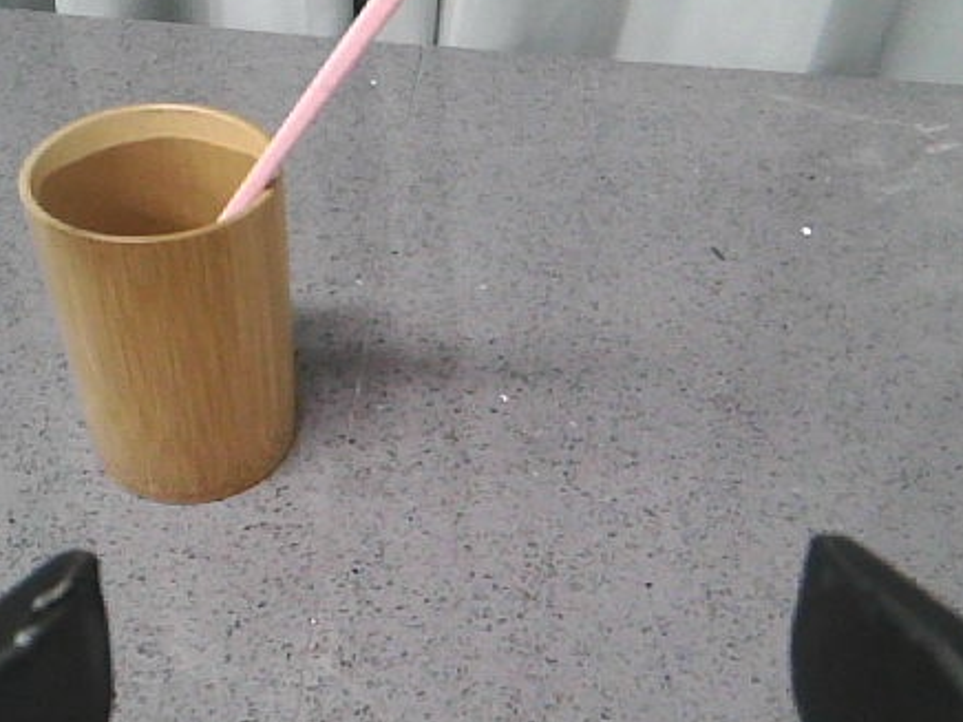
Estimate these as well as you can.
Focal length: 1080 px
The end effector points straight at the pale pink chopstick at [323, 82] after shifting 1.6 inches to the left and 1.0 inches up.
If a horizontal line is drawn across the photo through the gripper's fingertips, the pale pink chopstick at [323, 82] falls above it.
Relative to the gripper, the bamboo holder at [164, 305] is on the left.
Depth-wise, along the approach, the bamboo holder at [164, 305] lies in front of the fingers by 8.9 inches.
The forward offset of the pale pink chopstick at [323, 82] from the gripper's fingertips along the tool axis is 8.8 inches.
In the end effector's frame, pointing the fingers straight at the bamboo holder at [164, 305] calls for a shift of 3.7 inches to the left and 1.7 inches down.
